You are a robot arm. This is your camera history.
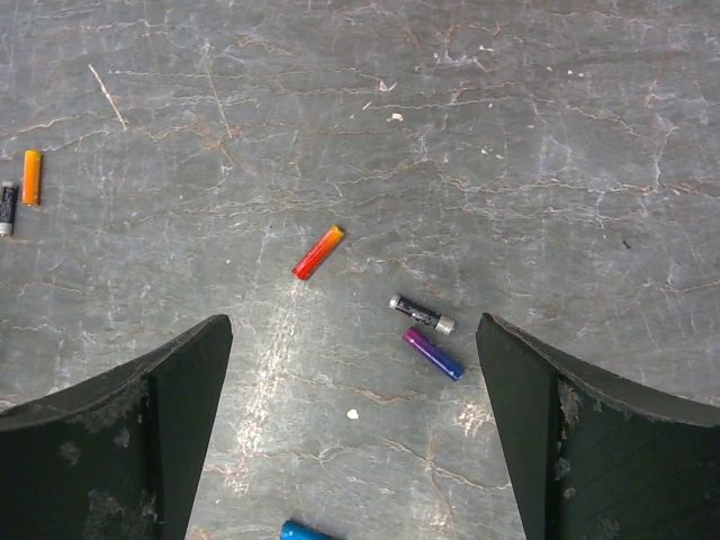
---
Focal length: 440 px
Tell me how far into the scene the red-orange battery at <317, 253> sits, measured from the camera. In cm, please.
29.3 cm.
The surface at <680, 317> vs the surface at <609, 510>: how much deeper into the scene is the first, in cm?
18.7 cm.
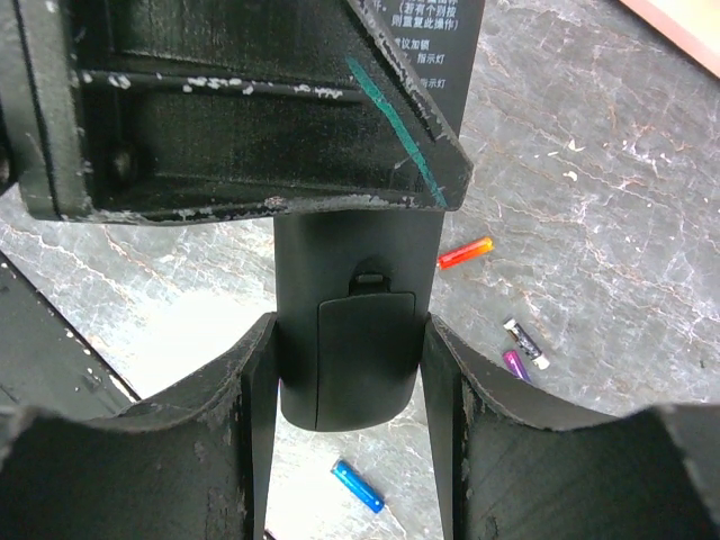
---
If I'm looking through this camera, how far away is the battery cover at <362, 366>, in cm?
12.9 cm.
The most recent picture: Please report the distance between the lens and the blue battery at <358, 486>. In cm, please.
30.5 cm.
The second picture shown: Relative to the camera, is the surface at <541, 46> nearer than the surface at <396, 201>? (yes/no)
No.
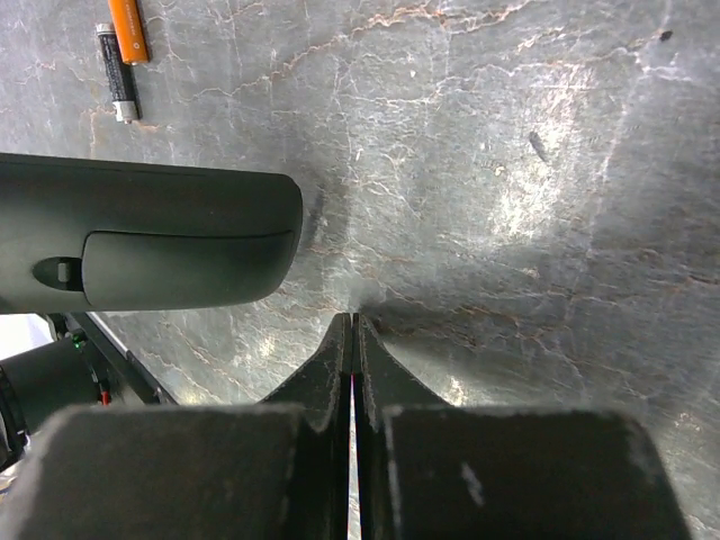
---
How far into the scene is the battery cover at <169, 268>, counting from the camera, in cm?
11.8 cm.
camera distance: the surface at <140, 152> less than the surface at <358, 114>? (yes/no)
No.
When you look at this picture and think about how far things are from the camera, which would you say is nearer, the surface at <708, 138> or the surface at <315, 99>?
The surface at <708, 138>.
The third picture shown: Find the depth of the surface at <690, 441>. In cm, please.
9.5 cm.
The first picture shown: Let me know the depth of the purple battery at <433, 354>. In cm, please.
27.3 cm.
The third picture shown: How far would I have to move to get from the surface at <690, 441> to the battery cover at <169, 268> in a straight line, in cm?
13.1 cm.
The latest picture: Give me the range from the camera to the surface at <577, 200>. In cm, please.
9.6 cm.
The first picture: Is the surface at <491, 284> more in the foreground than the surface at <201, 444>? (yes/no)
No.
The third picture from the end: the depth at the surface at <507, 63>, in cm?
29.7 cm.
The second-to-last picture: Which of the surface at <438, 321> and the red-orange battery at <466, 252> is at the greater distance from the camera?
The red-orange battery at <466, 252>.
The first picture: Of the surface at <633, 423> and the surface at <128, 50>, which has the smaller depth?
The surface at <633, 423>.
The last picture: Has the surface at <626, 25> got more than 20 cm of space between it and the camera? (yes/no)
No.
